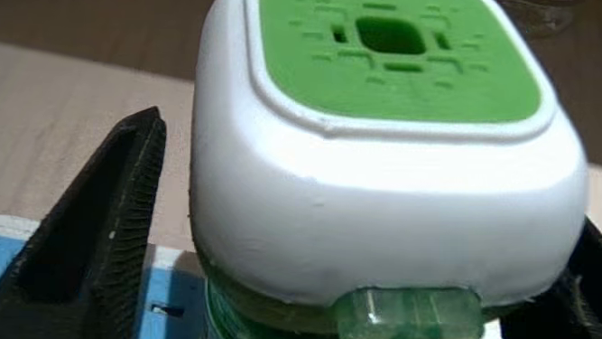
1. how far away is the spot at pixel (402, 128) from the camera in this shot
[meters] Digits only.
0.062
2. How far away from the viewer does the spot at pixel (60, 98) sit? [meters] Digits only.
0.223
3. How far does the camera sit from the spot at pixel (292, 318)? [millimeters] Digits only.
70
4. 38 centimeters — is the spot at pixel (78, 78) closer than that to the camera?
Yes.
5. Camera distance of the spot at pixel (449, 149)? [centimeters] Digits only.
6.3
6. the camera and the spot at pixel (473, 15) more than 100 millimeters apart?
No.
